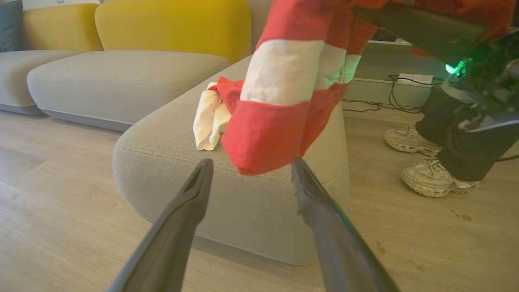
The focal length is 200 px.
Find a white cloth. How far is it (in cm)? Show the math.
Location: (213, 114)
Edges: (203, 149), (219, 94)
Size in pixels = √((219 - 203)² + (149 - 94)²) = 57 px
Physical size ≈ 13.4 cm
Distance from the camera = focal length · physical size / size in pixels = 200 · 13.4 / 57 = 47.0 cm
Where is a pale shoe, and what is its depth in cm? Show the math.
Location: (426, 177)
Edges: (430, 197), (445, 168)
Size in pixels = √((445 - 430)² + (197 - 168)²) = 33 px
Physical size ≈ 12.7 cm
Distance from the camera = focal length · physical size / size in pixels = 200 · 12.7 / 33 = 77.0 cm
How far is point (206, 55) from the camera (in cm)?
125.2
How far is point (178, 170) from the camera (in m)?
0.44
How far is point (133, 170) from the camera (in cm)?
47.4
